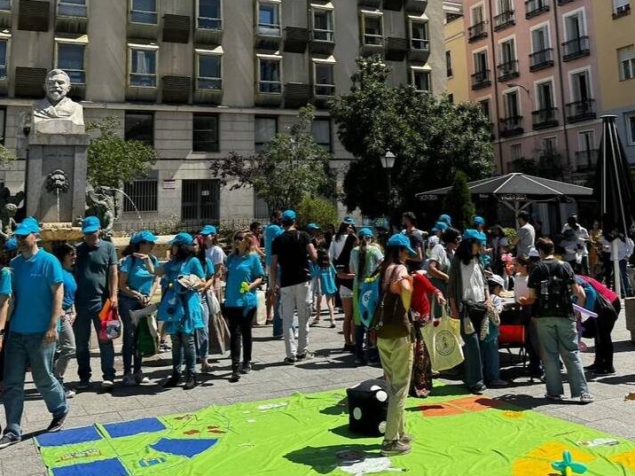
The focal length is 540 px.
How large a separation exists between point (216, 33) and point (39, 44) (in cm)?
927

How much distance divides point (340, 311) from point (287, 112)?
2142 cm

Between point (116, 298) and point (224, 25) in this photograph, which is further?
point (224, 25)

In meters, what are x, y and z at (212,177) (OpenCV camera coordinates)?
(-5.97, -3.43, 30.94)

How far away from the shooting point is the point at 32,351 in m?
5.01

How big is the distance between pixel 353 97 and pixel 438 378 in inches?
856

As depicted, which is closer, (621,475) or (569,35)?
(621,475)

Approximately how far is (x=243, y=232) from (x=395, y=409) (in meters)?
3.72

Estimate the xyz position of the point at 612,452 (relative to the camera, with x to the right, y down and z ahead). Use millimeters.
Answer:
(2361, 1718, 4353)

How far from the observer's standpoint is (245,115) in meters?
31.8

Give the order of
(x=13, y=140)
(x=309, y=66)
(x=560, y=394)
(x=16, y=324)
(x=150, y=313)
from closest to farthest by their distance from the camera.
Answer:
(x=16, y=324) < (x=560, y=394) < (x=150, y=313) < (x=13, y=140) < (x=309, y=66)

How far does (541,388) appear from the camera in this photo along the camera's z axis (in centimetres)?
643

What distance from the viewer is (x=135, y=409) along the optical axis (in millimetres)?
5926

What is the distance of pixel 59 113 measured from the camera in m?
14.4

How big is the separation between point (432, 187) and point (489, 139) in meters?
4.48

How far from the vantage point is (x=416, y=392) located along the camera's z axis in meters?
6.21

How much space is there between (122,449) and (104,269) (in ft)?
9.00

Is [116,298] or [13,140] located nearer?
[116,298]

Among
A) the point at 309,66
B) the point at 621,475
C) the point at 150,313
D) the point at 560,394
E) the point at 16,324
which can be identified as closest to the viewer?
the point at 621,475

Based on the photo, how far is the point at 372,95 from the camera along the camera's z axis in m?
26.8

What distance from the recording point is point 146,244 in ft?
23.2

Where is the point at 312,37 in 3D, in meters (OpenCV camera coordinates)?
(-0.30, -12.31, 33.43)

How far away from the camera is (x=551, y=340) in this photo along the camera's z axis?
5.93m
